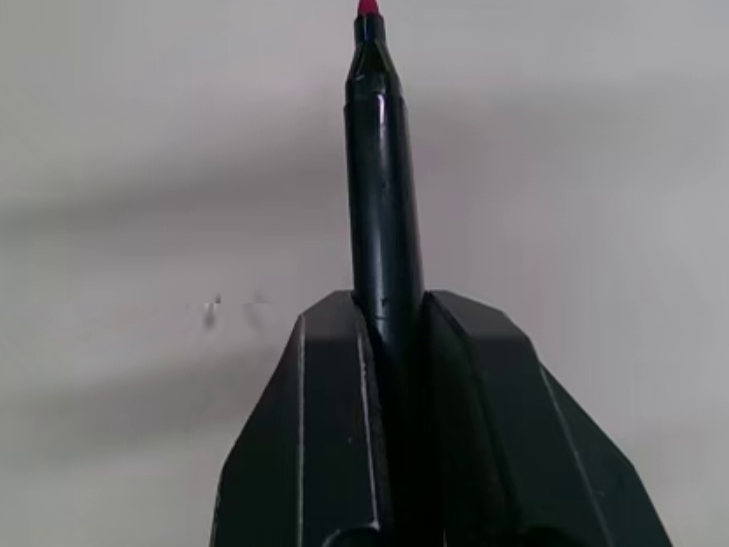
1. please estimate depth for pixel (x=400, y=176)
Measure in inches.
3.9
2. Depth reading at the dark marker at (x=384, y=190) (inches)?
3.8
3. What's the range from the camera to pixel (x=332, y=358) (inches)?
2.9
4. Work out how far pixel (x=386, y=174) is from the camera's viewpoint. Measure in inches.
3.9
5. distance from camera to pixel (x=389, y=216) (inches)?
3.8
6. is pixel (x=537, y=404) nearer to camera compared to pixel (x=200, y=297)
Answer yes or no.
yes
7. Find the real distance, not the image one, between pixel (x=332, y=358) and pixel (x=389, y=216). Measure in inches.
1.1
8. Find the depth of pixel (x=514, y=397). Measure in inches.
2.7
